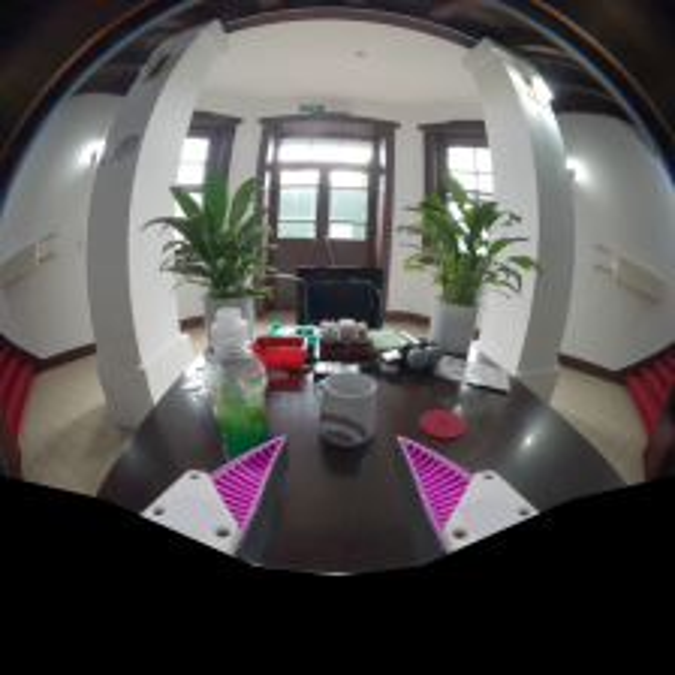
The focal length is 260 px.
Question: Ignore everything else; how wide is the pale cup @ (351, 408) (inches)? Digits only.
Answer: 3.3

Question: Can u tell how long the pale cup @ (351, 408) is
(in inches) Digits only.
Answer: 4.7

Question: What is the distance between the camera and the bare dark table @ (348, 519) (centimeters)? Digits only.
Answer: 26.2

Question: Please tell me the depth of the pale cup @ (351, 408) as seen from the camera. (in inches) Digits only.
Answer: 14.8

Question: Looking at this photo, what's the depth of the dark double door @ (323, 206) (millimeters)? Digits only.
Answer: 3605

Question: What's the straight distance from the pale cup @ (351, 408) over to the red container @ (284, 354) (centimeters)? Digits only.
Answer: 29.3

